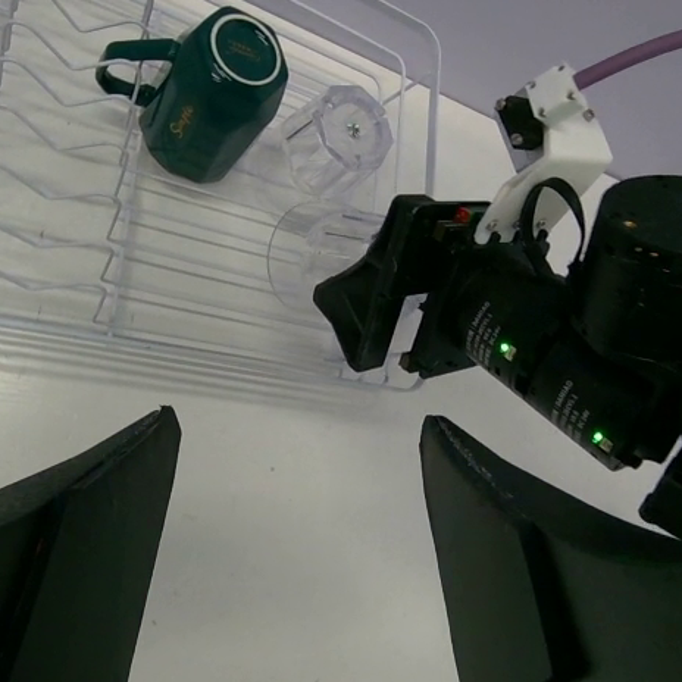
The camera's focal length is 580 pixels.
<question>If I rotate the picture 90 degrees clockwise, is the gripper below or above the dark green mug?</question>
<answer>below</answer>
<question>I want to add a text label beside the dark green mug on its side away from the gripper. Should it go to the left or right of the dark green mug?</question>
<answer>left</answer>
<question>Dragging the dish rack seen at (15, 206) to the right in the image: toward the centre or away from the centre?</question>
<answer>toward the centre</answer>
